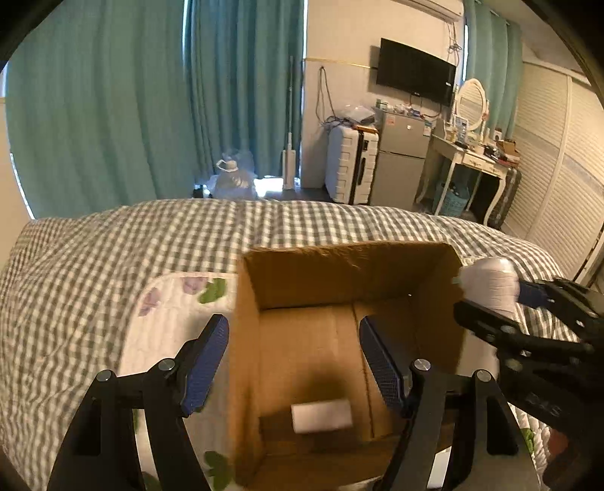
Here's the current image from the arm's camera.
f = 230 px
The 3D distance between the checked bed cover seen at <113, 257> and the open cardboard box seen at <340, 264> comes to 33.2 cm.
From where the picture was taken, point <152, 178> is about 115.0 cm away.
The Euclidean distance from point <276, 184> to the small white block seen at <321, 416> measures 207.4 cm.
A straight line from point <416, 386> to point <152, 178> would be 149.6 cm long.
In this image, the depth of the open cardboard box seen at <340, 264> is roughly 21.2 cm.
The estimated distance from point <222, 251> to point <460, 238> is 43.3 cm.
